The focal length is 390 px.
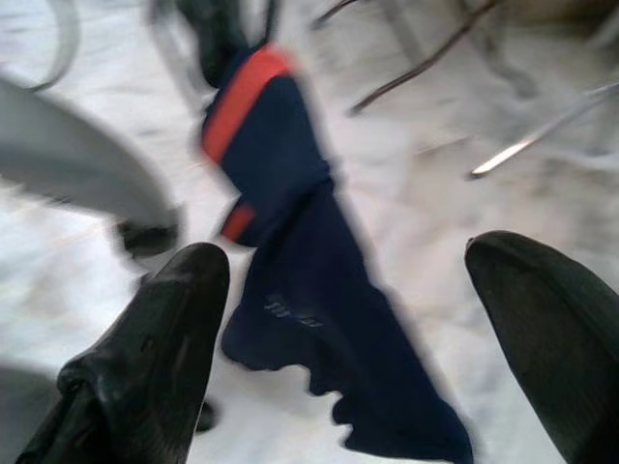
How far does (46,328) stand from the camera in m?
0.86

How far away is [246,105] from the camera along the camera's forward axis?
226 mm

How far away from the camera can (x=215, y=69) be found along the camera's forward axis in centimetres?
25.8

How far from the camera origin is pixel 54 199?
37.2cm

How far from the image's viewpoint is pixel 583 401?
66 mm

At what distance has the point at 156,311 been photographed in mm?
66

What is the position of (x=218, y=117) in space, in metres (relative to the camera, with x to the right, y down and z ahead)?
(-0.056, -0.068, 0.235)

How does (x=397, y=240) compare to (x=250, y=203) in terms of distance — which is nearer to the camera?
(x=250, y=203)

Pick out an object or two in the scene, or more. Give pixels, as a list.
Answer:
- shirt (301,280)

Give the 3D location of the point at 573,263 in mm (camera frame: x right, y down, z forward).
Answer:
(52, 7, 77)

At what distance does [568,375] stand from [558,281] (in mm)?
17

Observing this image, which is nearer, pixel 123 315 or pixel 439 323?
pixel 123 315

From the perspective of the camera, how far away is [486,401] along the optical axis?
0.85 m

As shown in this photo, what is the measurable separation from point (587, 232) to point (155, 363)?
1.24 meters

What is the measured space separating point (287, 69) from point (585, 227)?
1.12 metres

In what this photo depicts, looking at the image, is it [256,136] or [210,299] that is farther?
[256,136]

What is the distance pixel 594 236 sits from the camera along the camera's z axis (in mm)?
1035

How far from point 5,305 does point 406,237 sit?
0.95m
